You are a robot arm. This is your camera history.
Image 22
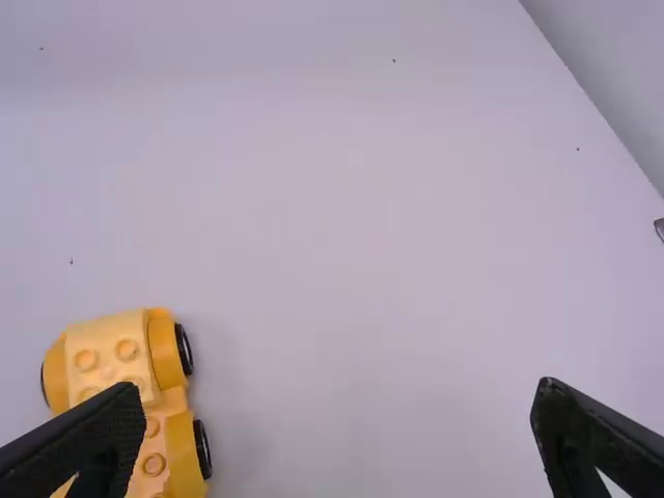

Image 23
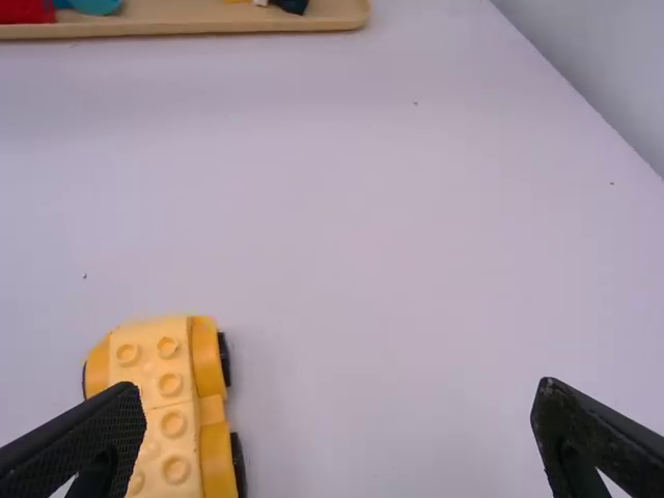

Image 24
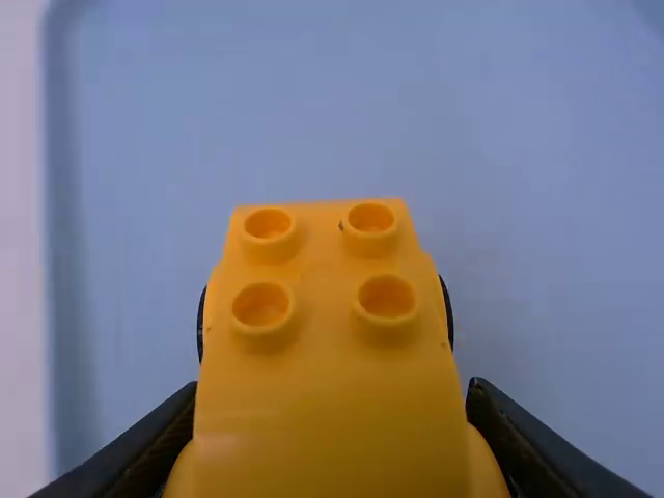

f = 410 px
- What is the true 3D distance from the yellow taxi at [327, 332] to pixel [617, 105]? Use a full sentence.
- In the real scene, the yellow taxi at [327, 332] and pixel [617, 105] are separated by 17.4 cm, point to point.
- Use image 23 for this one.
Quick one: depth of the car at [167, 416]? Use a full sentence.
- The car at [167, 416] has a depth from the camera of 15.5 cm.
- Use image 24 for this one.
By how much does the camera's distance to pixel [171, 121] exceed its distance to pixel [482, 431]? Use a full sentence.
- With pixel [482, 431] set to zero depth, pixel [171, 121] sits at 7.9 cm.
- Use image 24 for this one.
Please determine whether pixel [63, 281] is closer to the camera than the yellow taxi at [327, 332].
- No
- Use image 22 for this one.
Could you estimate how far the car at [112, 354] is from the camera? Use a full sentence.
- From where the picture was taken, the car at [112, 354] is about 17.2 cm away.
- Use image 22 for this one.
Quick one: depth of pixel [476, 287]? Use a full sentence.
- Seen from the camera, pixel [476, 287] lies at a depth of 26.6 cm.
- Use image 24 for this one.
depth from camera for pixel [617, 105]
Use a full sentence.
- The estimated depth of pixel [617, 105] from the camera is 16.7 cm.
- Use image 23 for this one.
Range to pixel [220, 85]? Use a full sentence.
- The distance between the lens and pixel [220, 85] is 33.9 cm.
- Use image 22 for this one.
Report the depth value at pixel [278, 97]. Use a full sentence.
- Judging by eye, pixel [278, 97] is 30.3 cm from the camera.
